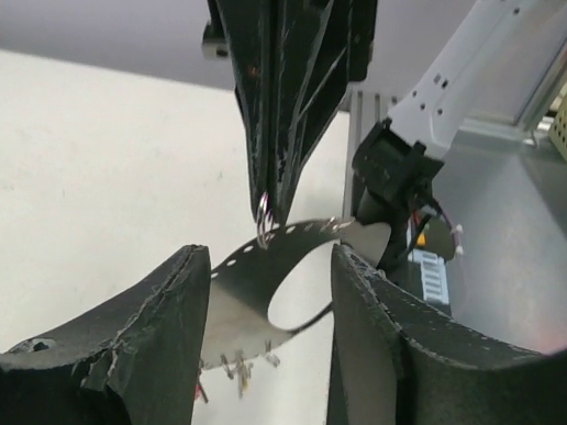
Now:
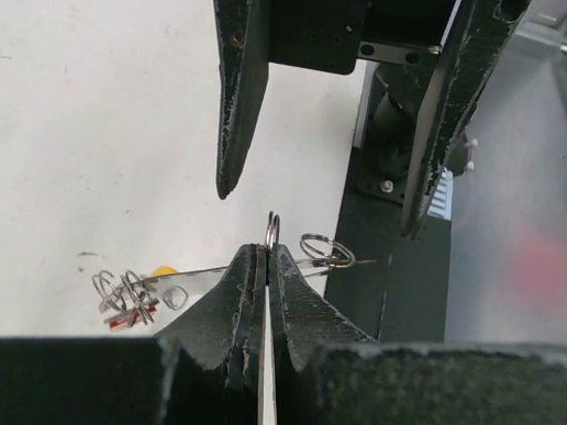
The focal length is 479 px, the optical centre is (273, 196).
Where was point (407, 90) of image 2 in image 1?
[380, 181]
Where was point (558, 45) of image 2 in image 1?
[520, 139]
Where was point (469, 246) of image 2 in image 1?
[474, 329]
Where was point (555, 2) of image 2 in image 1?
[508, 103]
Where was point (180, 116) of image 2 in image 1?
[173, 228]
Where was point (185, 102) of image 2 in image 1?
[177, 215]
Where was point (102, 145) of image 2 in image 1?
[97, 259]
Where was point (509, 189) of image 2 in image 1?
[502, 270]
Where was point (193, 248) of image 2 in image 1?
hidden
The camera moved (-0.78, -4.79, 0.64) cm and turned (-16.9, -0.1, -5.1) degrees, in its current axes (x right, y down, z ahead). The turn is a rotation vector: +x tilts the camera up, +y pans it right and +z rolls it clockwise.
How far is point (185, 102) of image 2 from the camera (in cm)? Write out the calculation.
Match in image 1: (177, 215)
Lens distortion: small
Without the rotation = (177, 215) rotated by (16.9, 0.1, 5.1) degrees = (180, 62)
Shift in y = 62 − 102 = -40 px
Pixels from centre = 62 − 196 = -134 px
Depth = (focal length × move down − pixels from centre × move ahead) ÷ shift = (479 × (-4.79) − (-134) × 0.64) ÷ (-40) = (-2294.41 − (-85.76)) ÷ (-40) = -2208.65 ÷ (-40) = 55.2 cm
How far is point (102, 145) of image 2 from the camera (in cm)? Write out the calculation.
Match in image 1: (97, 259)
Lens distortion: small
Without the rotation = (97, 259) rotated by (16.9, 0.1, 5.1) degrees = (98, 101)
Shift in y = 101 − 145 = -44 px
Pixels from centre = 101 − 196 = -95 px
Depth = (focal length × move down − pixels from centre × move ahead) ÷ shift = (479 × (-4.79) − (-95) × 0.64) ÷ (-44) = (-2294.41 − (-60.8)) ÷ (-44) = -2233.61 ÷ (-44) = 50.8 cm
